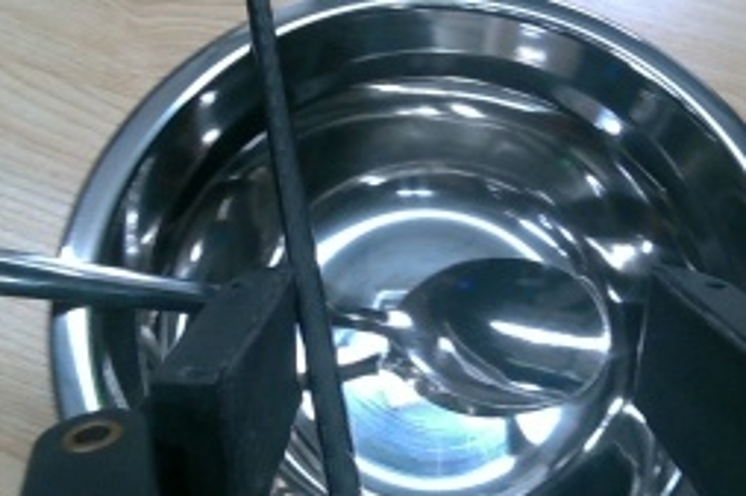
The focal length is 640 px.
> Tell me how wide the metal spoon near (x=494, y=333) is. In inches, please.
roughly 1.4 in
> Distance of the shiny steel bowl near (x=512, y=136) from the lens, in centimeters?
roughly 15.5 cm
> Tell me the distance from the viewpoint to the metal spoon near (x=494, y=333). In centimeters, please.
roughly 14.6 cm
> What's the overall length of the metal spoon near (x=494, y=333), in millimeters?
roughly 53 mm
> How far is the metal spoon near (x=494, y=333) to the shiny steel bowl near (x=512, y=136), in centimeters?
roughly 4.8 cm
